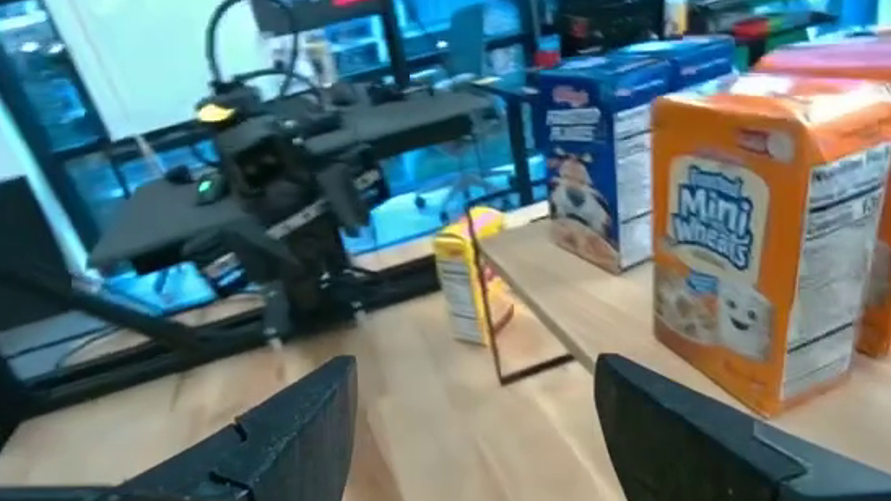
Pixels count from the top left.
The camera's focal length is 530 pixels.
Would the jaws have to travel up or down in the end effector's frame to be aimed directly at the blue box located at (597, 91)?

In the gripper's own frame, pointing straight at the blue box located at (597, 91) requires the gripper to move up.

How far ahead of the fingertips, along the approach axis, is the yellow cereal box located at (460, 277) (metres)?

Around 0.401 metres to go.

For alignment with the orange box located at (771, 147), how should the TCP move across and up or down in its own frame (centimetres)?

In gripper coordinates, pointing the fingers straight at the orange box located at (771, 147) calls for a shift of 10.0 centimetres to the right and 3.8 centimetres up.

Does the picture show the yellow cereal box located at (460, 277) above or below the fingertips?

In the picture, the yellow cereal box located at (460, 277) is above the fingertips.

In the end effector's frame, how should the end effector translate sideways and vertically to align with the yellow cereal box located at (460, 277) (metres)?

You'd move 0.016 metres to the right and 0.121 metres down.

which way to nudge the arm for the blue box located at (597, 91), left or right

I'm going with right.

